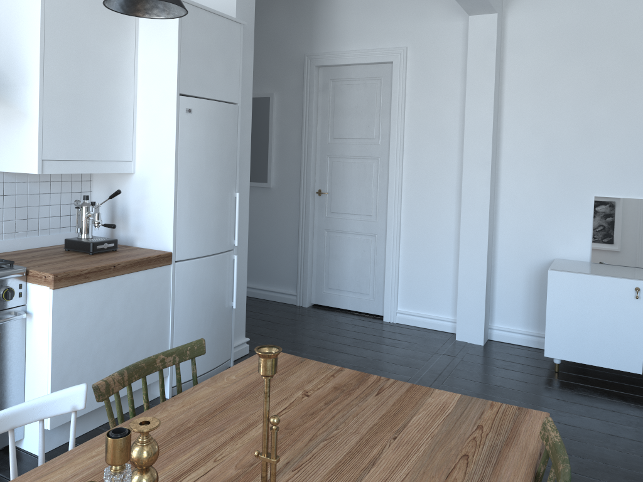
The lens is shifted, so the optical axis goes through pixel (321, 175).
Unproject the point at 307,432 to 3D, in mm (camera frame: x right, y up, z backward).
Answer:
(-38, -700, -1506)

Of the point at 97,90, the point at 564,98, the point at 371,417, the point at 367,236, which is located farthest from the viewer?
the point at 367,236

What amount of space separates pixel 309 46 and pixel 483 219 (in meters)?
2.35

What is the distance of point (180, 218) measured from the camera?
3.30m

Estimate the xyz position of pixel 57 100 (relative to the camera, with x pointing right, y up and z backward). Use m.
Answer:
(-1.39, 0.39, -2.90)

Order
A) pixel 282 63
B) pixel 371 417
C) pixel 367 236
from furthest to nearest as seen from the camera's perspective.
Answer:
1. pixel 282 63
2. pixel 367 236
3. pixel 371 417

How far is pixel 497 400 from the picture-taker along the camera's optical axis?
11.2ft

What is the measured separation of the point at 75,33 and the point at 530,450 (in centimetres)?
284

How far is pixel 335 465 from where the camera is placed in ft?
4.41

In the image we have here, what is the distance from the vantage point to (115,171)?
129 inches

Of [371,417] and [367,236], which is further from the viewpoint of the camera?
[367,236]

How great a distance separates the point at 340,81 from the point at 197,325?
9.11ft

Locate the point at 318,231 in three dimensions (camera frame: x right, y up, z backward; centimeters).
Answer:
(-3, -55, -542)

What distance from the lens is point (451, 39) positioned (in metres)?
4.73

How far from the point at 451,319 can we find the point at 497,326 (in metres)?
0.38

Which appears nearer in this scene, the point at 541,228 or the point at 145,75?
the point at 145,75

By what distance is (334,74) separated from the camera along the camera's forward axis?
533cm

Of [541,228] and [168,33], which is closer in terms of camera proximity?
[168,33]

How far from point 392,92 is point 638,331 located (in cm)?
265

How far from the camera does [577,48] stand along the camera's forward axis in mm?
4276

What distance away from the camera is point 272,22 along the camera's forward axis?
559 cm

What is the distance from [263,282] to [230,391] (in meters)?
3.97

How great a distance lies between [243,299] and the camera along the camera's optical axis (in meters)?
4.03
